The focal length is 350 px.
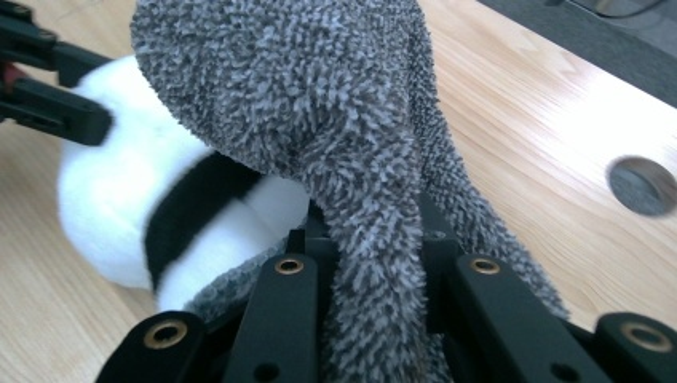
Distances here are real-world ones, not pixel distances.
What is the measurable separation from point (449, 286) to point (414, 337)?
0.013 m

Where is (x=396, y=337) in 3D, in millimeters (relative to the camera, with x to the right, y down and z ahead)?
(12, 29, 69)

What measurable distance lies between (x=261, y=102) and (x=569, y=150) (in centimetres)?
26.5

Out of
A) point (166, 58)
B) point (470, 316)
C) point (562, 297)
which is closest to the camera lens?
point (470, 316)

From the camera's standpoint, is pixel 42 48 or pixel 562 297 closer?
pixel 42 48

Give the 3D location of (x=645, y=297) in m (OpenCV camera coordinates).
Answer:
(0.195, 0.066, 0.217)

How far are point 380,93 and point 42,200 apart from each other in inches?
11.15

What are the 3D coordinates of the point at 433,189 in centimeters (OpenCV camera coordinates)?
(3.3, -0.1, 11.9)

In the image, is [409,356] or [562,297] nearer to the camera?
[409,356]

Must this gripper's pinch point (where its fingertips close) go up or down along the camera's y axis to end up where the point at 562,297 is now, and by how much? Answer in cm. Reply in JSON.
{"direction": "down", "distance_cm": 5.8}

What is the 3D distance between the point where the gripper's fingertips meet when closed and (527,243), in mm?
171

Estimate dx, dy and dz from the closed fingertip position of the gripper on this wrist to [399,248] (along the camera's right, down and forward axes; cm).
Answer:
(0.4, 0.4, -3.8)

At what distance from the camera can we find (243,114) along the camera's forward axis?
8.3 centimetres

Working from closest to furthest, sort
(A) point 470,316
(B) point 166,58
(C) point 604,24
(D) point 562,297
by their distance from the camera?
1. (A) point 470,316
2. (B) point 166,58
3. (D) point 562,297
4. (C) point 604,24

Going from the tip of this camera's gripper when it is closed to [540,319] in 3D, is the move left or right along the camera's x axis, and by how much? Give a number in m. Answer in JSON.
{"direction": "right", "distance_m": 0.025}

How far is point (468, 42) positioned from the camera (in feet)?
1.014

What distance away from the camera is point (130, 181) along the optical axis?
0.495 ft

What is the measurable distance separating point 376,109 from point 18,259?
27.9cm

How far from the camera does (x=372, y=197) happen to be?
0.255 ft

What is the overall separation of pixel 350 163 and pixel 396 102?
0.062 feet

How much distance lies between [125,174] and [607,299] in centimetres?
28.2

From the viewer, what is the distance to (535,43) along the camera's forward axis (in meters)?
0.307

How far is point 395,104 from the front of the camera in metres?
0.082

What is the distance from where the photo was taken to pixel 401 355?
0.068 m

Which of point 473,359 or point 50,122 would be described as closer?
point 473,359

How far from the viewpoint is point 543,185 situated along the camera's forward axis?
0.250m

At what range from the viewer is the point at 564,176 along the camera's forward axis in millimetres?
253
